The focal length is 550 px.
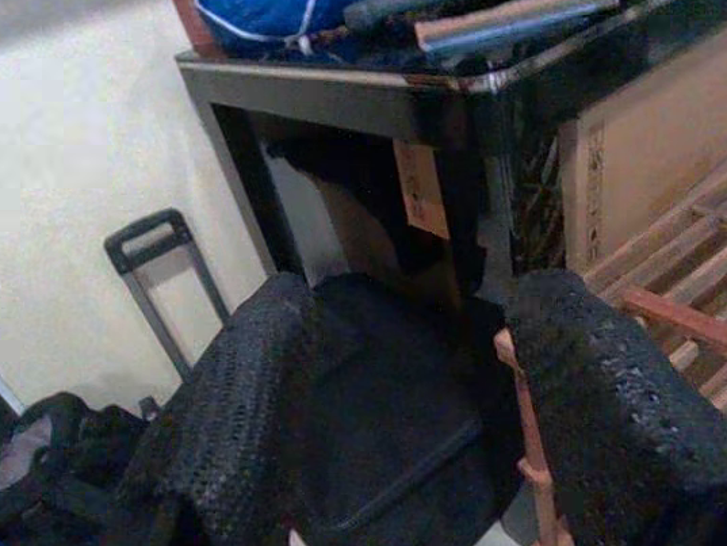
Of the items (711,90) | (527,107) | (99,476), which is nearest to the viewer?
(527,107)

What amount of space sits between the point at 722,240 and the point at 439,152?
302 mm

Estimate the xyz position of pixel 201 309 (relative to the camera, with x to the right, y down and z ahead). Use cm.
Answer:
(-32.4, 7.2, 111.2)

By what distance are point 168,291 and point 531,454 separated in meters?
0.748

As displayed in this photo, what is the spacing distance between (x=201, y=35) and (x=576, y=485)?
981 millimetres

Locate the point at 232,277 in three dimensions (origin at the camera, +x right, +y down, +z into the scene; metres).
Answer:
(-0.264, 0.007, 1.121)

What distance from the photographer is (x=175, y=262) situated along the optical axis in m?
1.052

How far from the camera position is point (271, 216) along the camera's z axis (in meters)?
1.067

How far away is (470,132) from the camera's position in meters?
0.432

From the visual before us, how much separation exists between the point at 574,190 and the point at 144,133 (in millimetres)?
739

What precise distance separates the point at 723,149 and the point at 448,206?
428 mm

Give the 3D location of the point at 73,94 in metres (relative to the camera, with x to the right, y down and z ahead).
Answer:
(-0.466, -0.288, 0.880)

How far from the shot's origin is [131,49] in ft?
2.962

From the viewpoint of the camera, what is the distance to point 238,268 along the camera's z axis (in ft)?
3.691

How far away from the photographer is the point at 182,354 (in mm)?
1097

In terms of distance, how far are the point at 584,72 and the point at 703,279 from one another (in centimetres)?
21.3

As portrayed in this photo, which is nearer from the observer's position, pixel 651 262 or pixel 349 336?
pixel 651 262

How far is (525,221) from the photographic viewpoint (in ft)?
1.579

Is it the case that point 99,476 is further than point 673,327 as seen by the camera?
Yes

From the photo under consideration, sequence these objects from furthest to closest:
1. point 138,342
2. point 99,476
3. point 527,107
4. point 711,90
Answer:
point 138,342
point 99,476
point 711,90
point 527,107

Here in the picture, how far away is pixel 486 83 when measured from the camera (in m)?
0.412

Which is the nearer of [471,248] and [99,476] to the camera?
[471,248]

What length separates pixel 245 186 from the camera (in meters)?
1.016
